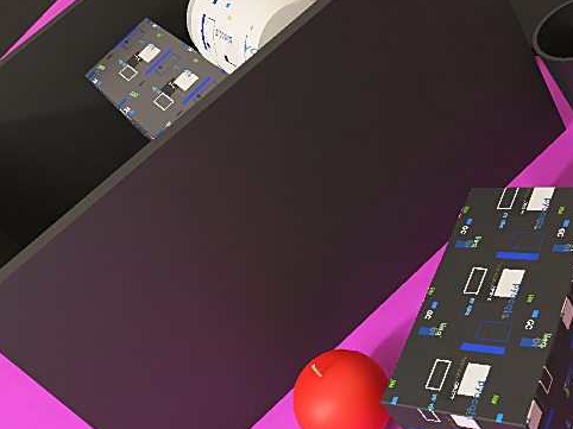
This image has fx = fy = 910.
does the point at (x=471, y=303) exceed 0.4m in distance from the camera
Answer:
yes
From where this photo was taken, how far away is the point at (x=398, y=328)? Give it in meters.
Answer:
0.654m
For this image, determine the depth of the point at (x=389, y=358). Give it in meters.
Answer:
0.640m
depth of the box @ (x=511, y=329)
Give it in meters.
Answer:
0.521m
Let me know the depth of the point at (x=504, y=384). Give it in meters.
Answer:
0.499m
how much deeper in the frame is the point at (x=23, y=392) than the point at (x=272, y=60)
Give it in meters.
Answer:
0.277m
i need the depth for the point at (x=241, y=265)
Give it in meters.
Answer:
0.604m
